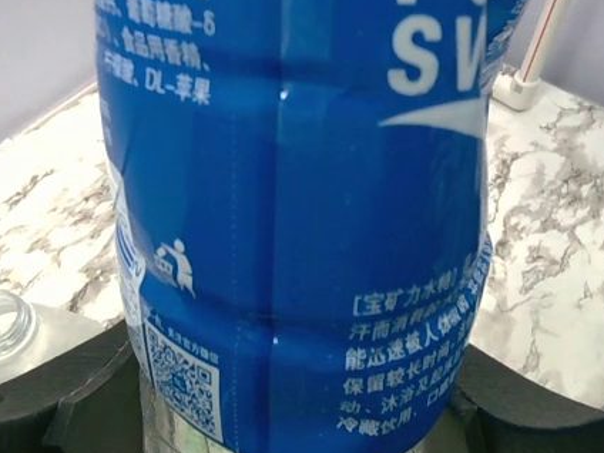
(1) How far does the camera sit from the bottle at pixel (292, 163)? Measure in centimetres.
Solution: Around 6.0cm.
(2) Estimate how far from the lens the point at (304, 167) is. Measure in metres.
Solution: Around 0.060m.
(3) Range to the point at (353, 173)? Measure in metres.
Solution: Around 0.060m.
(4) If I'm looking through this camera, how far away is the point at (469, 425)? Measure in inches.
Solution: Around 2.7in.
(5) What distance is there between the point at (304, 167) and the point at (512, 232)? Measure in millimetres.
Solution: Around 606mm.
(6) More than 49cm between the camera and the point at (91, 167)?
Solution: Yes.
